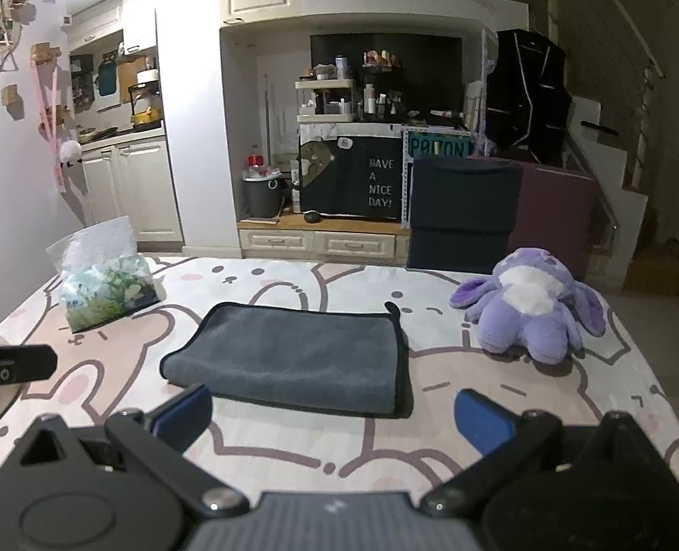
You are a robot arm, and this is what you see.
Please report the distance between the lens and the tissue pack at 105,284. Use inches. About 21.3 in.
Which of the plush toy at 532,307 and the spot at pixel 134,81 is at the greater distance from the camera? The spot at pixel 134,81.
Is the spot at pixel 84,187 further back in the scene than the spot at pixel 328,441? Yes.
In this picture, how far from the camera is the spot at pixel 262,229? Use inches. About 92.3 in.
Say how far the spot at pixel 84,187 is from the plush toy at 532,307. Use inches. About 55.6 in.
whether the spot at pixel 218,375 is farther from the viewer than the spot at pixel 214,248 No.
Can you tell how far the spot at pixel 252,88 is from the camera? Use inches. About 89.6 in.
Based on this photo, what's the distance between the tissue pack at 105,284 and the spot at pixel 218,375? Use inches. About 11.4 in.
